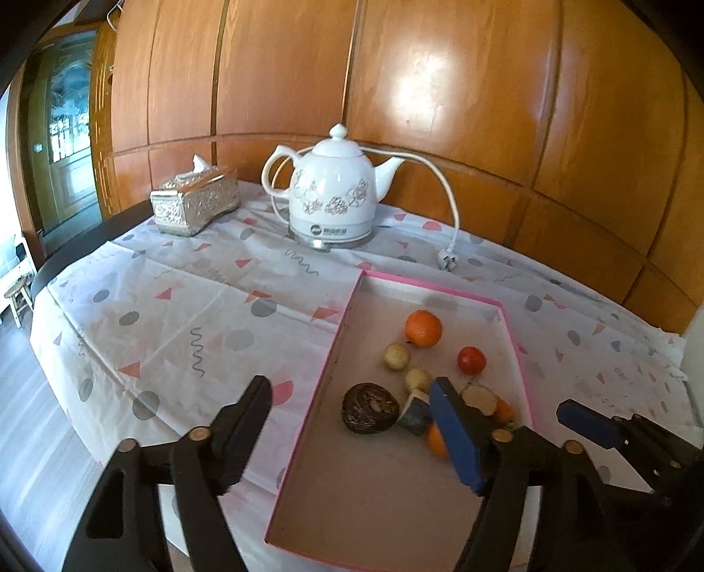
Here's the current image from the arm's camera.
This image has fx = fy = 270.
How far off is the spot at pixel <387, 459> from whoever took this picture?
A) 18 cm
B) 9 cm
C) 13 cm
A)
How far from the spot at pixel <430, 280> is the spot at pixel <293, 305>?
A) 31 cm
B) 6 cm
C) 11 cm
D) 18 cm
D)
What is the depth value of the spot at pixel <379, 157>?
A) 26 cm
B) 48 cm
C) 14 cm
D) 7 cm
B)
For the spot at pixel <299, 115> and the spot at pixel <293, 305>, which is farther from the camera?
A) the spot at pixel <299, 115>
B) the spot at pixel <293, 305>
A)
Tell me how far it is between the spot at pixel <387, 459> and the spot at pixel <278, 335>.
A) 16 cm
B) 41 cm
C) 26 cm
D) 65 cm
A)
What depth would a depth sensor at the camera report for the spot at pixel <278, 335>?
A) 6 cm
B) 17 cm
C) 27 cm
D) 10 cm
C)
